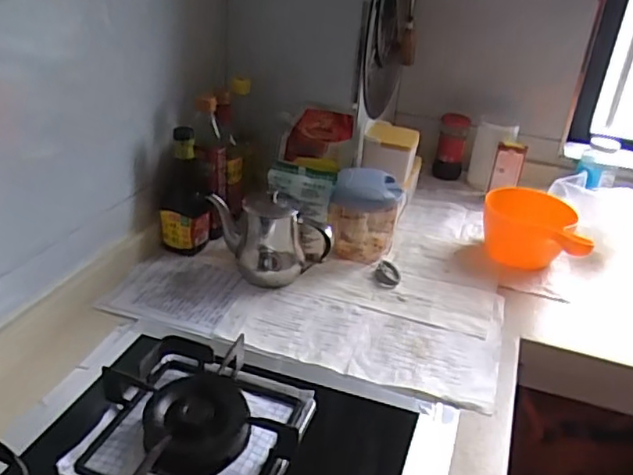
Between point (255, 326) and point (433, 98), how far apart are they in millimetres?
809

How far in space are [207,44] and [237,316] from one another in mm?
502

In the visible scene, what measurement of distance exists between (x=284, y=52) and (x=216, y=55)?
0.126 m

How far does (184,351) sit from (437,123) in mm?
845

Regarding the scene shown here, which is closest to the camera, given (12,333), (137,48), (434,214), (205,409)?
(205,409)

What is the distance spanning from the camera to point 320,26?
106.6 cm

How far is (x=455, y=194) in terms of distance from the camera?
130.1 centimetres

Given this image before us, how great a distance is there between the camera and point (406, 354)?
32.35 inches

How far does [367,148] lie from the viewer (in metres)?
1.057

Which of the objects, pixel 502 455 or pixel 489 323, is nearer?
pixel 502 455

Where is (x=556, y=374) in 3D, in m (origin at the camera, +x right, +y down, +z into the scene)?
(0.353, 0.202, 0.896)

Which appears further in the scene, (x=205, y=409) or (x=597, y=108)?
(x=597, y=108)

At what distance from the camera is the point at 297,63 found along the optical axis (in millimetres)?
1149

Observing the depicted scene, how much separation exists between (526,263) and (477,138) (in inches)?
14.70

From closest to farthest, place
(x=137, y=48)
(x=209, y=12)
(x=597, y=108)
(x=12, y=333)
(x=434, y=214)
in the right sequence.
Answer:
(x=12, y=333)
(x=137, y=48)
(x=209, y=12)
(x=434, y=214)
(x=597, y=108)

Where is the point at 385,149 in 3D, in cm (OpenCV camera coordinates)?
(12.0, -15.2, 105.3)

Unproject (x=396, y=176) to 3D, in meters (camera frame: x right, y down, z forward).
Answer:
(0.141, -0.106, 1.068)

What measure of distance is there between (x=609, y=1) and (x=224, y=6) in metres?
0.782

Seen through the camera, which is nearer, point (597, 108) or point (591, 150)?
point (591, 150)

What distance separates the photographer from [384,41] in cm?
111.5

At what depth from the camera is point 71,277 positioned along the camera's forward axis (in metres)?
0.814

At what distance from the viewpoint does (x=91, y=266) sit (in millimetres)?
859

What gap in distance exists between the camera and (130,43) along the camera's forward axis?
83.3 centimetres
